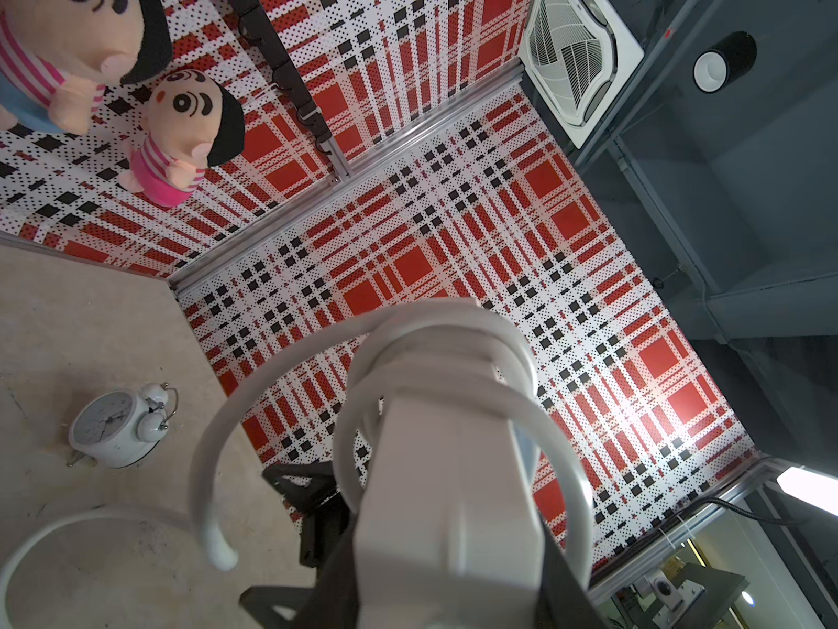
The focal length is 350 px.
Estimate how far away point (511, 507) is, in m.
0.069
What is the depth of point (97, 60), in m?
0.303
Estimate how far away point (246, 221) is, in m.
0.807
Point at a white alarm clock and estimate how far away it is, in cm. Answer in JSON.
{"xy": [120, 424], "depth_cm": 42.3}
